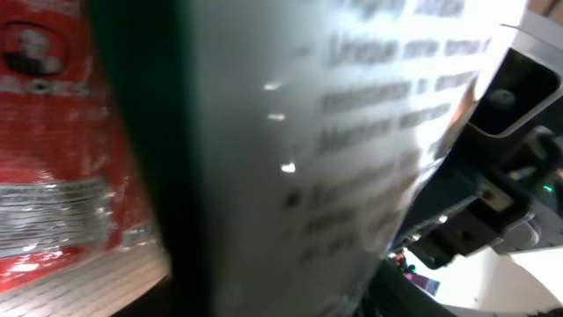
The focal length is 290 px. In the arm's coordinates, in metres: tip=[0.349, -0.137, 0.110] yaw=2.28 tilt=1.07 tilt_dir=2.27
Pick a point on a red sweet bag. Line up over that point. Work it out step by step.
Red sweet bag: at (75, 215)
Going straight down, the gripper lands at: (117, 189)
Gap right in the image ~ -0.019 m
Gap up in the image ~ -0.002 m
Image right, in the arm's axes = (cos(yaw), sin(yaw)) = (cos(2.28), sin(2.28)) = (-0.651, 0.759)
Image up, in the arm's axes = (-sin(yaw), cos(yaw)) = (-0.759, -0.651)
Move = gap right * image right + gap up * image up = -0.019 * (-0.651, 0.759) + (-0.002) * (-0.759, -0.651) = (0.014, -0.013) m
Target = tip + move = (0.349, -0.137) + (0.014, -0.013) = (0.363, -0.150) m
Distance to move = sqrt(0.014**2 + (-0.013)**2) = 0.019 m
Lined up already (within 0.02 m)? 0.019 < 0.02, so yes
